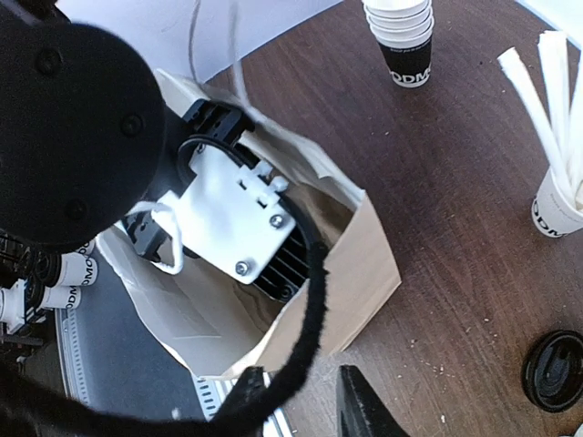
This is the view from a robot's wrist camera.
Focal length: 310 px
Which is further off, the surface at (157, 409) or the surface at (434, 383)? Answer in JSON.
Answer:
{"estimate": "surface at (157, 409)"}
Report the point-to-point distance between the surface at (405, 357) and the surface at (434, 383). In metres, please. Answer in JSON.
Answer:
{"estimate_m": 0.048}
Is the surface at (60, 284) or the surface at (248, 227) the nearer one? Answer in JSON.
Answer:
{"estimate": "surface at (248, 227)"}
